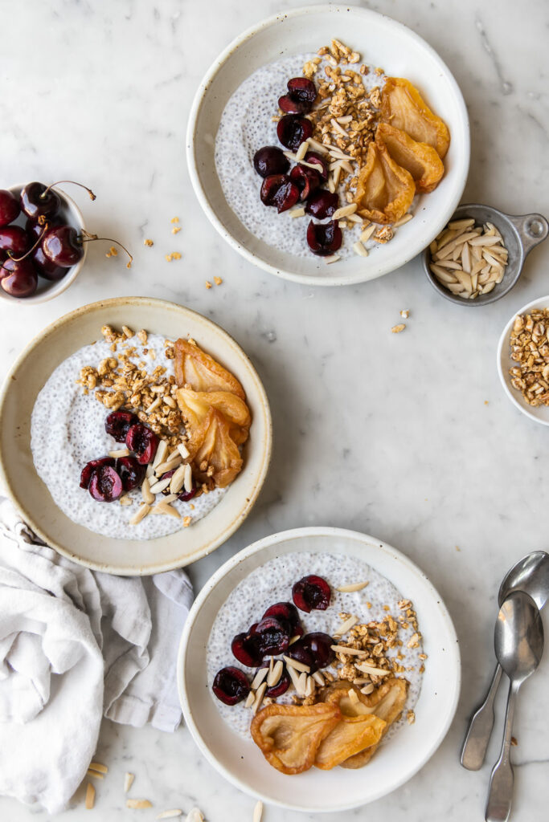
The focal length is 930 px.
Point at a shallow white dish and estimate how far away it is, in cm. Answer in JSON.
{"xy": [374, 53], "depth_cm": 64.3}
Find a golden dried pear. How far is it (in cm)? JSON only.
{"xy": [293, 733], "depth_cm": 62.5}
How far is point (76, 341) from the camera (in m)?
0.64
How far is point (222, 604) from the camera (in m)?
0.64
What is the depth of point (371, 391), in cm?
67.3
